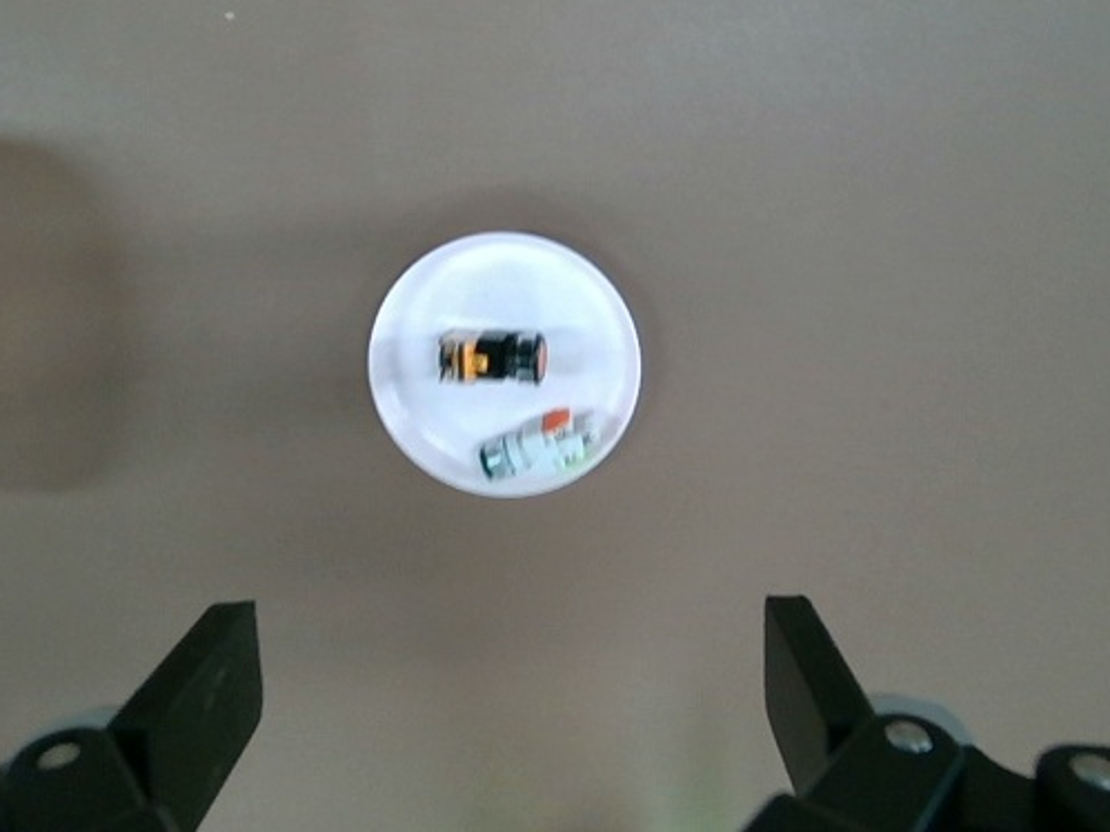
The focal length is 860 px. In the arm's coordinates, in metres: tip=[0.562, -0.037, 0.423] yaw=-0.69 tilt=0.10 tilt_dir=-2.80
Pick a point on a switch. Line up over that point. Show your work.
Switch: pixel (492, 354)
Going straight down, the gripper lands at: (578, 262)
Offset right in the picture: about -0.057 m
Offset up in the picture: about -0.059 m
Picture right, in the arm's axes = (cos(yaw), sin(yaw)) = (cos(-0.69), sin(-0.69)) = (0.771, -0.637)
Picture up, in the arm's axes = (-sin(yaw), cos(yaw)) = (0.637, 0.771)
Move = offset right * picture right + offset up * picture up = -0.057 * (0.771, -0.637) + (-0.059) * (0.637, 0.771) = (-0.082, -0.009) m
Goal = tip + move = (0.562, -0.037) + (-0.082, -0.009) = (0.480, -0.046) m
Length of the move = sqrt((-0.082)^2 + (-0.009)^2) = 0.082 m
Lined up before moving (within 0.02 m)? 0.082 >= 0.02, so no
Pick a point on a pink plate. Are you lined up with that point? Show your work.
Pink plate: pixel (419, 410)
Going straight down, the gripper lands at: (578, 262)
Offset right in the picture: about -0.112 m
Offset up in the picture: about -0.104 m
Picture right, in the arm's axes = (cos(yaw), sin(yaw)) = (cos(-0.69), sin(-0.69)) = (0.771, -0.637)
Picture up, in the arm's axes = (-sin(yaw), cos(yaw)) = (0.637, 0.771)
Move = offset right * picture right + offset up * picture up = -0.112 * (0.771, -0.637) + (-0.104) * (0.637, 0.771) = (-0.153, -0.009) m
Goal = tip + move = (0.562, -0.037) + (-0.153, -0.009) = (0.409, -0.046) m
Length of the move = sqrt((-0.153)^2 + (-0.009)^2) = 0.153 m
Lined up (within 0.02 m)? 0.153 >= 0.02, so no
